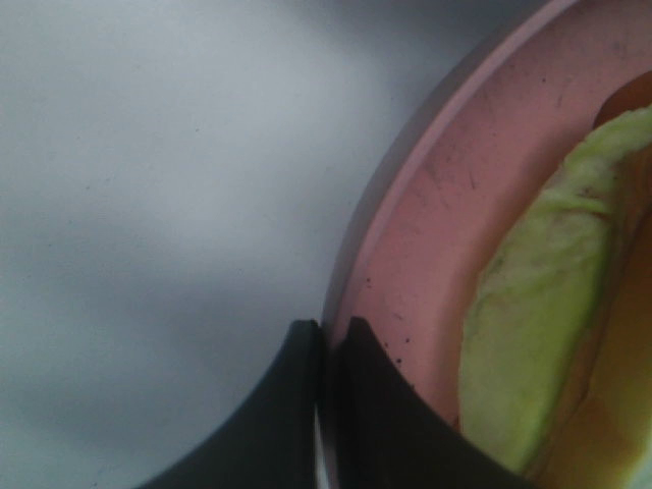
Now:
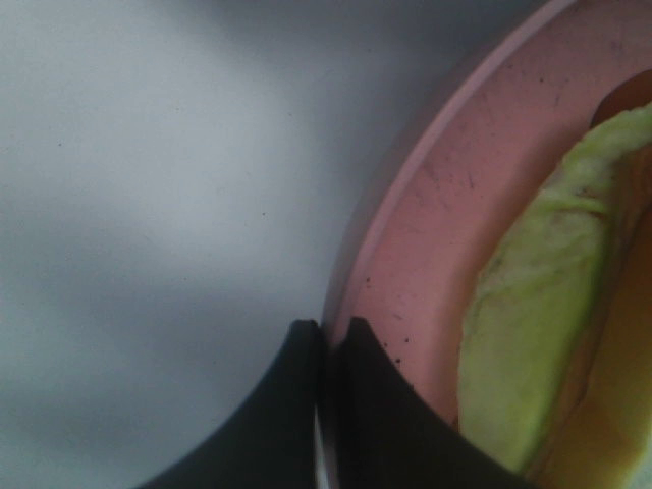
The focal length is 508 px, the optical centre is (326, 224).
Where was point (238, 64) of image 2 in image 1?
[350, 52]
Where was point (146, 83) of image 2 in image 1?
[271, 72]
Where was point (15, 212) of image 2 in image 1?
[161, 190]
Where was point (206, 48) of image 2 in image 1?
[323, 38]
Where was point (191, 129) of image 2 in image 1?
[307, 114]
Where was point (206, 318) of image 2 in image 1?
[316, 289]
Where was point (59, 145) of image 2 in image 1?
[198, 130]
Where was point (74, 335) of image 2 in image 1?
[206, 302]
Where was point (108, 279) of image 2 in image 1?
[235, 252]
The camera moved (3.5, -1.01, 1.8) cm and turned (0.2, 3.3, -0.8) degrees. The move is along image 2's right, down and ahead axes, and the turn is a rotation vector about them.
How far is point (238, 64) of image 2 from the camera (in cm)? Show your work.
In image 1: (350, 52)
Lens distortion: small
With the camera's turn undone = (350, 52) rotated by (-0.2, -3.3, 0.8) degrees = (323, 54)
Parallax in x = 323 - 238 = 85 px
Pixels from centre = 323 - 326 = -3 px
Depth = (focal length * move right - pixels from centre * move ahead) / parallax = (508 * 3.5 - (-3) * 1.8) / 85 = (1778 - (-5.4)) / 85 = 1783.4 / 85 = 21.0 cm
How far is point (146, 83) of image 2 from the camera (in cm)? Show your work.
In image 1: (271, 72)
Lens distortion: small
With the camera's turn undone = (271, 72) rotated by (-0.2, -3.3, 0.8) degrees = (243, 72)
Parallax in x = 243 - 146 = 97 px
Pixels from centre = 243 - 326 = -83 px
Depth = (focal length * move right - pixels from centre * move ahead) / parallax = (508 * 3.5 - (-83) * 1.8) / 97 = (1778 - (-149.4)) / 97 = 1927.4 / 97 = 19.9 cm
